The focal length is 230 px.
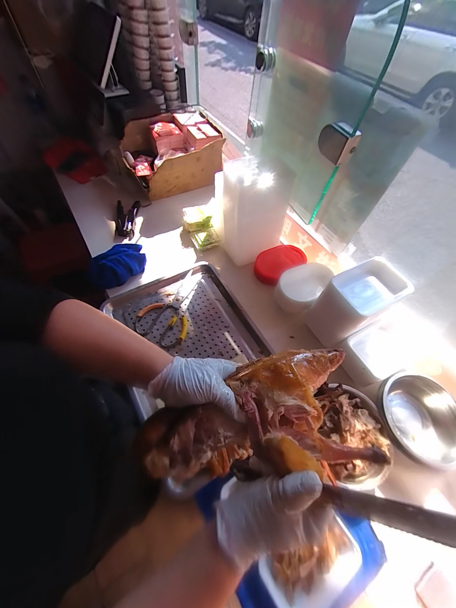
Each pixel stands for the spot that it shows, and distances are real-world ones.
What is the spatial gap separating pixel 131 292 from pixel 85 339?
0.395m

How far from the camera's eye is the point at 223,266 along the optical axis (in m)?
0.792

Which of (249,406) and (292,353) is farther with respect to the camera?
(292,353)

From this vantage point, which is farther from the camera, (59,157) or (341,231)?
(59,157)

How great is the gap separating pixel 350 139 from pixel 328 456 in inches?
21.72

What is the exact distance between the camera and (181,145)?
82.1cm

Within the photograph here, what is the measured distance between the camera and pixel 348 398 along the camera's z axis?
0.524m

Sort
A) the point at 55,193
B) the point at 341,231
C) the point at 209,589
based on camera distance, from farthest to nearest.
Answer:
the point at 55,193, the point at 341,231, the point at 209,589

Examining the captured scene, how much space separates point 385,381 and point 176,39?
131.6 cm

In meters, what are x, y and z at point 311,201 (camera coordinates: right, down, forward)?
(0.257, -0.317, 0.717)

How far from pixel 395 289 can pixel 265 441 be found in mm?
456

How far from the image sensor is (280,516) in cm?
22.4

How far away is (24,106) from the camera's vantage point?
0.945 meters

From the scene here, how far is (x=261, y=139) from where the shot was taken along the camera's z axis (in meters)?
0.616

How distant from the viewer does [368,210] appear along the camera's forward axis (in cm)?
55.4

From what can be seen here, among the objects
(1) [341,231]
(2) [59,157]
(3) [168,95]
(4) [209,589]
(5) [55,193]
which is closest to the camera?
(4) [209,589]

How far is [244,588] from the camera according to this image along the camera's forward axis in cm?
40.3

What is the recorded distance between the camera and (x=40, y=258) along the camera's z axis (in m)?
1.426

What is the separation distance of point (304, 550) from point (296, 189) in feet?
2.726

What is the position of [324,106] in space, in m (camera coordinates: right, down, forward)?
(0.219, -0.447, 0.524)

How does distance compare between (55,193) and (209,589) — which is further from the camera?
(55,193)

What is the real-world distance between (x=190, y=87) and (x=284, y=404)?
134.3 cm

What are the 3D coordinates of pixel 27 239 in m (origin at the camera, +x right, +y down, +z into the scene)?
(-1.196, -0.387, 1.384)
